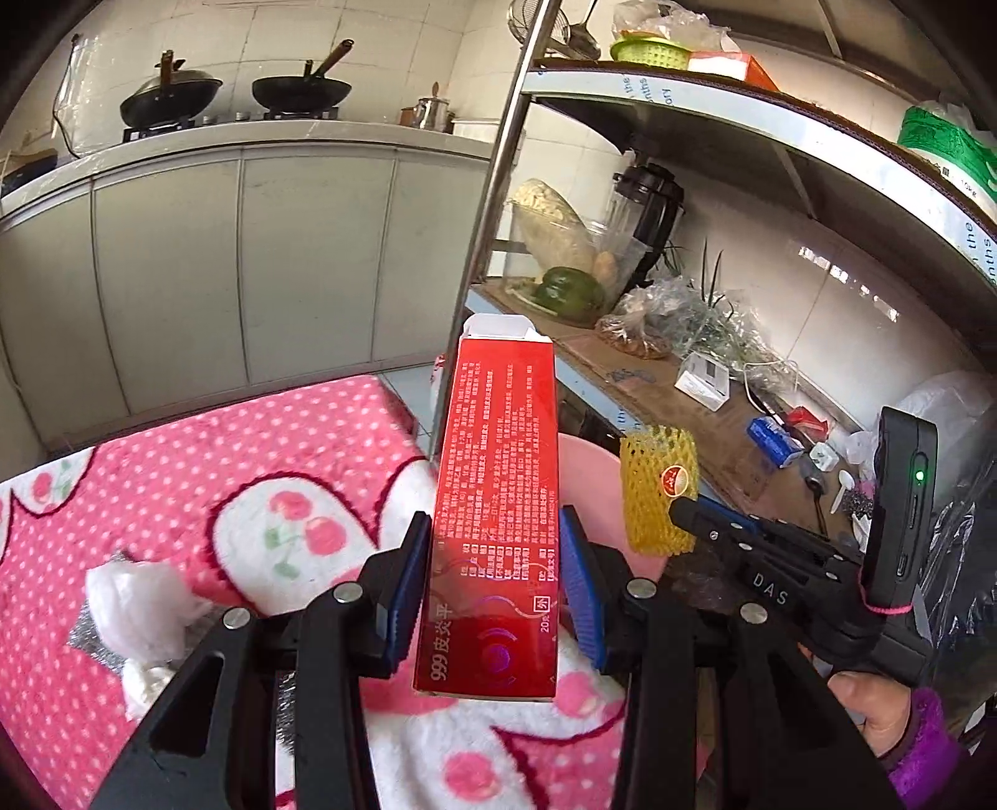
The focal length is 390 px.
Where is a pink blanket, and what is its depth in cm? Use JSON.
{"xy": [187, 474], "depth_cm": 23.4}
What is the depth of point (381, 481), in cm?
28.9
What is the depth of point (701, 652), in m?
0.062
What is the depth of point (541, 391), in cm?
14.7
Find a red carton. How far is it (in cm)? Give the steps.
Position in the image: (496, 530)
Endpoints: (435, 502), (558, 512)
Size in pixels = √((558 - 435)² + (512 - 502)²) = 123 px
Real size ≈ 3.9 cm
Distance = focal length · real size / size in pixels = 390 · 3.9 / 123 = 12.4 cm
